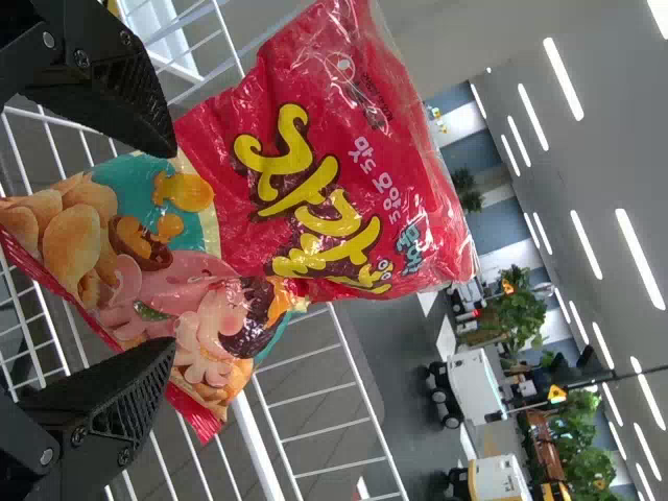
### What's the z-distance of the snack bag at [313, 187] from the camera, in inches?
Approx. 7.5 inches.

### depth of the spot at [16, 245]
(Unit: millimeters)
Approx. 193 millimeters.

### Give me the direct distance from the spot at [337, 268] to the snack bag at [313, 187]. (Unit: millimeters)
Approx. 40 millimeters.

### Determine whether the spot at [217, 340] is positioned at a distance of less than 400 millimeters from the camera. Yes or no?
Yes.

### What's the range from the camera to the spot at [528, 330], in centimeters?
Approx. 757.8 centimeters.

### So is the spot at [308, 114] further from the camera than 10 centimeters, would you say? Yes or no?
Yes.

